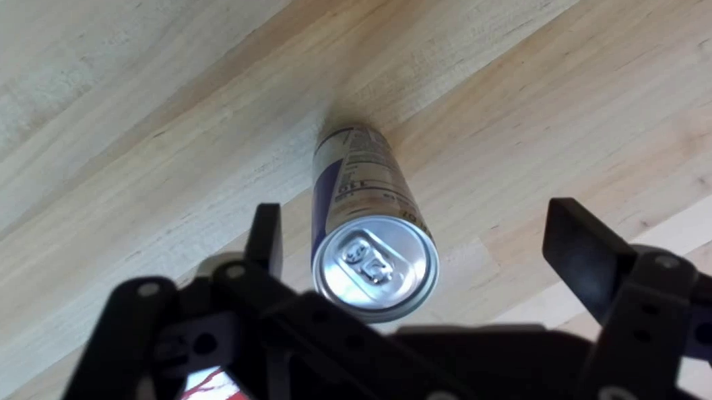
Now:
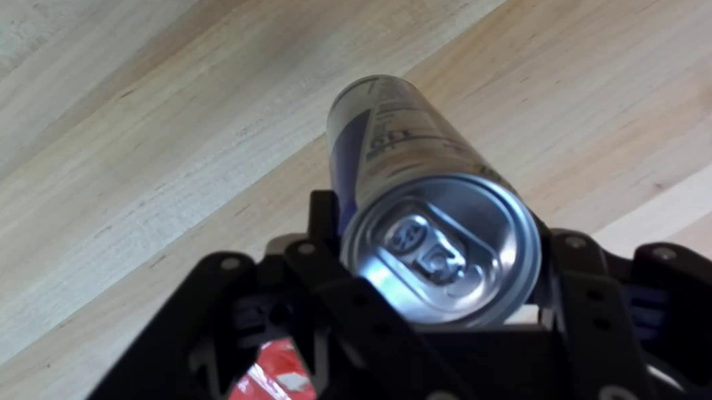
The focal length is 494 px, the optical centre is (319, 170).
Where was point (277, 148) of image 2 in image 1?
[291, 183]
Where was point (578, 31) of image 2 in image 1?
[565, 84]
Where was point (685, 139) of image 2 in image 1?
[667, 181]
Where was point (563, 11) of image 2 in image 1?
[550, 66]
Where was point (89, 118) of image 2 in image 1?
[125, 155]
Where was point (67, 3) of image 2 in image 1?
[110, 56]
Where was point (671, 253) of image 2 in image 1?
on the gripper
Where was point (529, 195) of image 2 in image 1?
[523, 228]
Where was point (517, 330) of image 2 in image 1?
on the gripper
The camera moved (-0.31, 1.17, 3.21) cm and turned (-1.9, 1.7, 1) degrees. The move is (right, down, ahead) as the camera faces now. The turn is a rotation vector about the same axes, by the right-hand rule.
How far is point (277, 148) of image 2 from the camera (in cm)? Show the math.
Match in image 1: (291, 183)
Lens distortion: small
Corrected for the turn = (291, 183) rotated by (1.9, -1.7, -1) degrees = (276, 167)
Disparity in y = 167 − 148 = 19 px
Pixels from centre = 167 − 170 = -3 px
Depth = (focal length × move down − pixels from centre × move ahead) ÷ disparity = (494 × 1.17 − (-3) × 3.21) ÷ 19 = (577.98 − (-9.63)) ÷ 19 = 587.61 ÷ 19 = 30.9 cm
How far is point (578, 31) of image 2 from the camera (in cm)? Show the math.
Match in image 1: (565, 84)
Lens distortion: small
Corrected for the turn = (565, 84) rotated by (1.9, -1.7, -1) degrees = (547, 64)
Disparity in y = 64 − 31 = 33 px
Pixels from centre = 64 − 170 = -106 px
Depth = (focal length × move down − pixels from centre × move ahead) ÷ disparity = (494 × 1.17 − (-106) × 3.21) ÷ 33 = (577.98 − (-340.26)) ÷ 33 = 918.24 ÷ 33 = 27.8 cm
